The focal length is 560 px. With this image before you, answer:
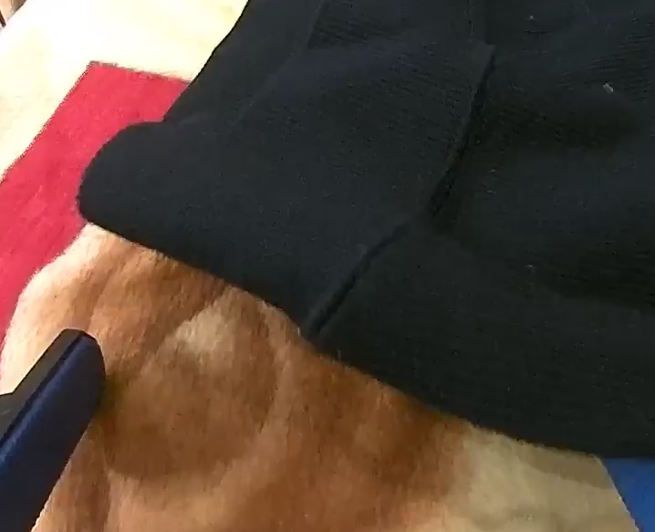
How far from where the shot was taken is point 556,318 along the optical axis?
0.306 feet

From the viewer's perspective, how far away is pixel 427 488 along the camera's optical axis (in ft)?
0.351

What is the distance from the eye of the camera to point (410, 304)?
3.66 inches

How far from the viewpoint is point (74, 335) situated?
0.349 ft

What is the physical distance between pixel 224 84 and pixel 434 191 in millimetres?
65

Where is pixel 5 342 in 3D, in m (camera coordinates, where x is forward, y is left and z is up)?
(0.120, 0.078, -0.021)

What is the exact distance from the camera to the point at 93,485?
4.19 inches

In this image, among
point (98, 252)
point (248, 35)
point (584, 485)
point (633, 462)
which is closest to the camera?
point (633, 462)

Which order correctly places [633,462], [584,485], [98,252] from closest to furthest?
1. [633,462]
2. [584,485]
3. [98,252]

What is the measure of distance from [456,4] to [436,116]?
0.057 metres

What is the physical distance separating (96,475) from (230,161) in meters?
0.073

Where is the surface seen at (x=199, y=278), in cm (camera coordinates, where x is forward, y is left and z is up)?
(12.7, 2.9, -0.3)

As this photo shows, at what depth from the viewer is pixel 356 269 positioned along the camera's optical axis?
3.69 inches

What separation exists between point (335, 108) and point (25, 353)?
3.70 inches

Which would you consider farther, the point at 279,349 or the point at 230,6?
the point at 230,6

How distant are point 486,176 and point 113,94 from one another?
0.358ft

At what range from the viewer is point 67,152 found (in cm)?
14.4

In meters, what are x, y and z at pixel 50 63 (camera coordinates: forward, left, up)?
(0.160, 0.092, 0.064)

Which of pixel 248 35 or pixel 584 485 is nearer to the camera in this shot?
pixel 584 485

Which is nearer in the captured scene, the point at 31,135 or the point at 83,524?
the point at 83,524

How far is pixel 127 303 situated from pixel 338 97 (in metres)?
0.069

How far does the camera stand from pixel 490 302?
0.308ft

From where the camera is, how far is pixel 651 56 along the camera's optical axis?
0.131 m
